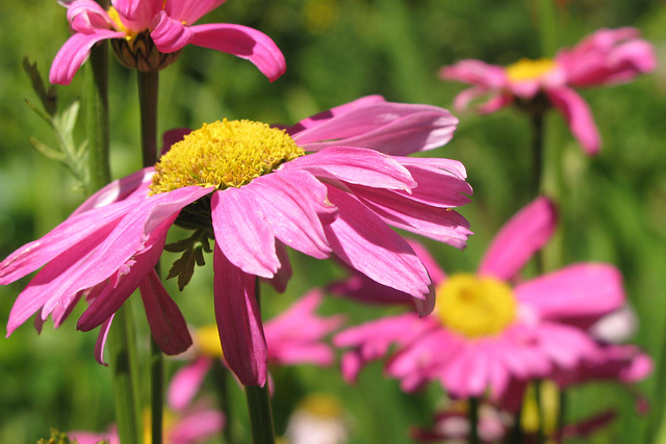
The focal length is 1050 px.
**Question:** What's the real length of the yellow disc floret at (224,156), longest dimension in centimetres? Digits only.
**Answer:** 1.9

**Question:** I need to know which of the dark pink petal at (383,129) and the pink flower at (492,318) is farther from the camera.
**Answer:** pink flower

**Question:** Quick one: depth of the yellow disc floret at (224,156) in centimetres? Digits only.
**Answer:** 13.4

